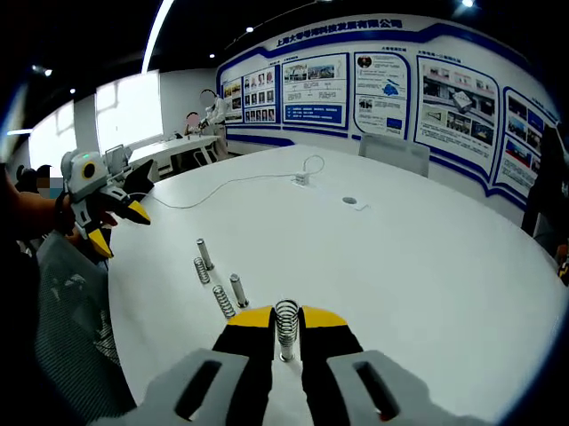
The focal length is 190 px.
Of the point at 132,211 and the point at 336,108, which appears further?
the point at 336,108

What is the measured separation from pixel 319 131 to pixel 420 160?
181.4 centimetres

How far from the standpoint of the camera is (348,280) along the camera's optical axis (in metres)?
0.264

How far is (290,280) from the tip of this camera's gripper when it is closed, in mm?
147

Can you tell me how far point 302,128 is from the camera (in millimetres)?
2554

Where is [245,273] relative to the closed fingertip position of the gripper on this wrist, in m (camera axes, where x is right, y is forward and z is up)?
(-0.069, 0.153, -0.023)

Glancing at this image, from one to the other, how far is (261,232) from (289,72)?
2.914 meters

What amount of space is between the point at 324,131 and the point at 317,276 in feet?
8.035

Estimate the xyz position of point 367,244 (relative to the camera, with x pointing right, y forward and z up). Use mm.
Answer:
(153, 335, -48)

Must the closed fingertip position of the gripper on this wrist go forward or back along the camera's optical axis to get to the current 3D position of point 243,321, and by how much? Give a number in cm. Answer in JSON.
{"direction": "back", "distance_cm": 4.6}

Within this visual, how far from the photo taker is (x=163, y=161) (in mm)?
3640

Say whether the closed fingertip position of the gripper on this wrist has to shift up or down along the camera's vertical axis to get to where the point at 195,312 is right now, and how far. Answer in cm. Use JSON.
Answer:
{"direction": "down", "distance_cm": 6.6}

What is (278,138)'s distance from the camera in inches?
118.82

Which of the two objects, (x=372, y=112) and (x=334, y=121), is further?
(x=334, y=121)

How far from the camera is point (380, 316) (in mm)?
205

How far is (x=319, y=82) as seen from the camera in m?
1.980

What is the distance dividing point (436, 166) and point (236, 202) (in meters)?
2.028

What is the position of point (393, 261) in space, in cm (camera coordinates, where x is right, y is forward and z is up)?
(18.9, 29.2, -7.5)

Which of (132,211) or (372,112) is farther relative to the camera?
(372,112)

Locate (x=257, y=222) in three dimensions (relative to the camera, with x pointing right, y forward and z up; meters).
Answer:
(-0.066, 0.403, -0.007)

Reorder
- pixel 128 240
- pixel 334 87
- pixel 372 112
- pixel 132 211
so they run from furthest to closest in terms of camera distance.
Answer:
pixel 334 87, pixel 372 112, pixel 128 240, pixel 132 211

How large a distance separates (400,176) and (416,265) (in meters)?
0.584

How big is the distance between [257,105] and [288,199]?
3318 millimetres

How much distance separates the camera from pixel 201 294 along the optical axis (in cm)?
23.9

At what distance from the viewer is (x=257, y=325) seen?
0.254 feet

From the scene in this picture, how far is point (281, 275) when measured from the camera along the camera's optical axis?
0.277m

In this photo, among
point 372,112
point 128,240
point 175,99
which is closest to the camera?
point 128,240
